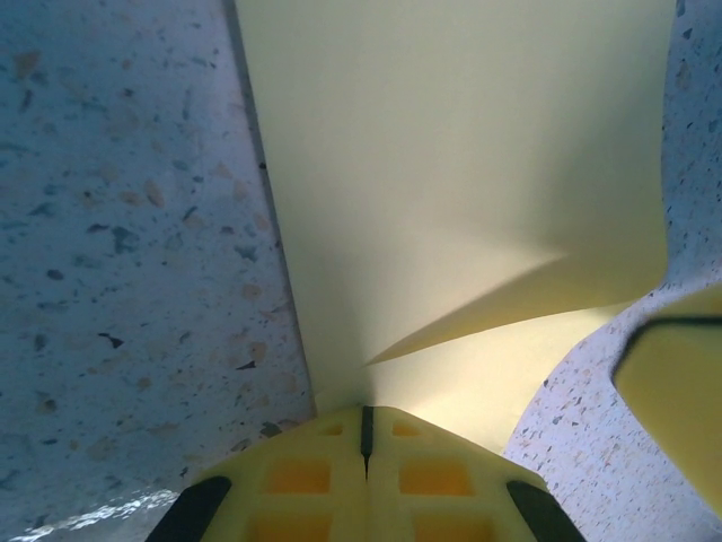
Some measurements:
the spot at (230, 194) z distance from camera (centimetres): 6.3
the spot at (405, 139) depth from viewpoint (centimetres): 7.4
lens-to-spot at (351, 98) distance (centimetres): 6.7
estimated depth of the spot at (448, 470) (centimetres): 7.0
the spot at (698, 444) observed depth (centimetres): 6.8
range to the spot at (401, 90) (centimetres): 7.0
